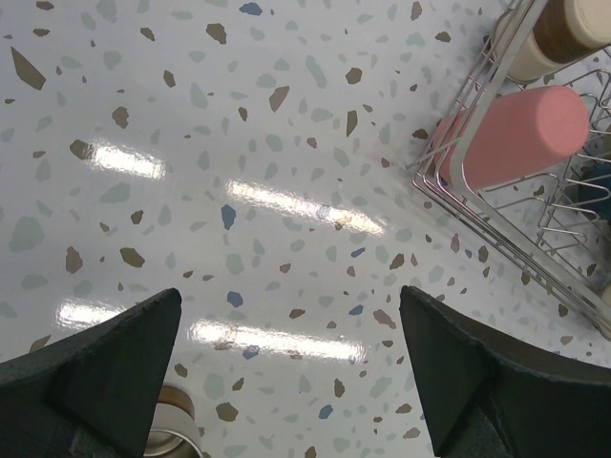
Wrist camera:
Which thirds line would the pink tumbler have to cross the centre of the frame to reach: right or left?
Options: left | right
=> left
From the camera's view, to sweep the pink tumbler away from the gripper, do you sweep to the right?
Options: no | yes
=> yes
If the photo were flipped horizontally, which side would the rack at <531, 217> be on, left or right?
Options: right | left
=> left
